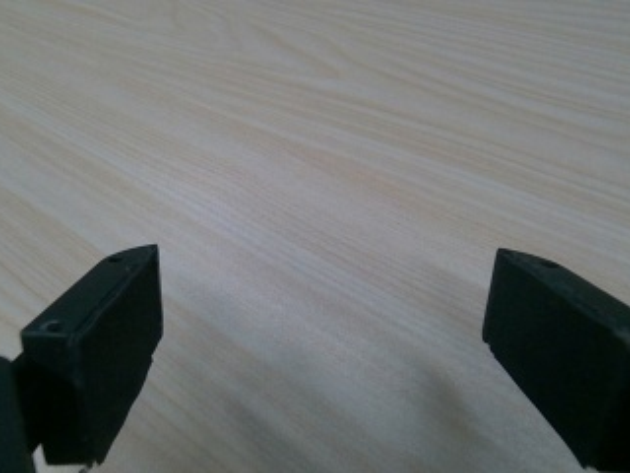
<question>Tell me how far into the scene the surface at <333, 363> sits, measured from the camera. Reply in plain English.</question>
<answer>119 mm.</answer>
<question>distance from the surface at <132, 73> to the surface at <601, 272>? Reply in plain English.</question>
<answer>I get 211 mm.</answer>
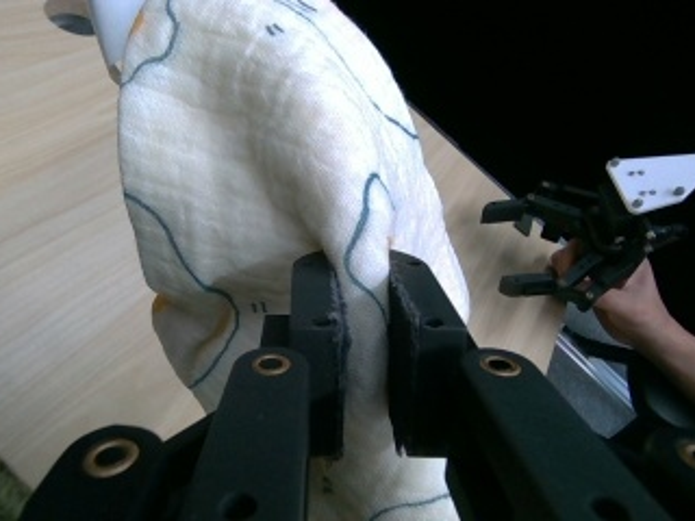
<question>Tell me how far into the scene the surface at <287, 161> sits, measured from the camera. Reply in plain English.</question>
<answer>96 mm.</answer>
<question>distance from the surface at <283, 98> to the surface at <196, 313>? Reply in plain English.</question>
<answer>I get 62 mm.</answer>
